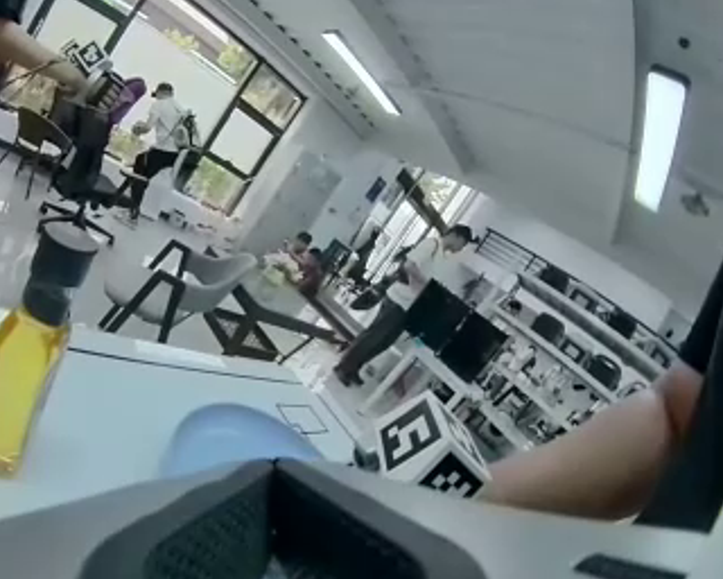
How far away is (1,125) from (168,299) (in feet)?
10.798

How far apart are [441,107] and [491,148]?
0.716 meters

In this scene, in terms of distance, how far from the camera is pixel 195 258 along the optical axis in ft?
4.934

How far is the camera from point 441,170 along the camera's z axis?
443.1 cm

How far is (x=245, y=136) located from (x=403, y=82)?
2249 millimetres

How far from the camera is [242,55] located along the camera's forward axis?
3.686 m

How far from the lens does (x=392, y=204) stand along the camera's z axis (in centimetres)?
502.8

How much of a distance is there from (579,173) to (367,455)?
361.4 centimetres

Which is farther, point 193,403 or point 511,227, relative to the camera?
point 511,227

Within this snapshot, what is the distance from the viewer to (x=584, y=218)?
361.9 cm

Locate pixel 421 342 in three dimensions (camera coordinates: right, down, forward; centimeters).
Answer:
(48.0, 41.7, 276.2)

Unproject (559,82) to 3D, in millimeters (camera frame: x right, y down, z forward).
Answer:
(1466, -1429, 2190)

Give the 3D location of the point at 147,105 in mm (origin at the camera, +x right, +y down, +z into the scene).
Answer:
(-2387, -2236, 3208)

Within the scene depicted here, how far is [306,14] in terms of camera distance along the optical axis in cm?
302.6

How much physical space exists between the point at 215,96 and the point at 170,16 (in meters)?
1.112

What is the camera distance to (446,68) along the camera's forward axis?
283.4 centimetres

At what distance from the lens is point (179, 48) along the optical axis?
10.306 feet

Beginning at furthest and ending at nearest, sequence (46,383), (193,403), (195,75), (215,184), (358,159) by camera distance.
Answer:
1. (358,159)
2. (215,184)
3. (195,75)
4. (193,403)
5. (46,383)

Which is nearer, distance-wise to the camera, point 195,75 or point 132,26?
point 132,26

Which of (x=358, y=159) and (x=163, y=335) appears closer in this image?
(x=163, y=335)

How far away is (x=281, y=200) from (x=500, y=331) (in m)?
3.171

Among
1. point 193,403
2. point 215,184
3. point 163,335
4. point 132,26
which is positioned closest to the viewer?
point 193,403

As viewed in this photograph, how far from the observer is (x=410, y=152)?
4638mm
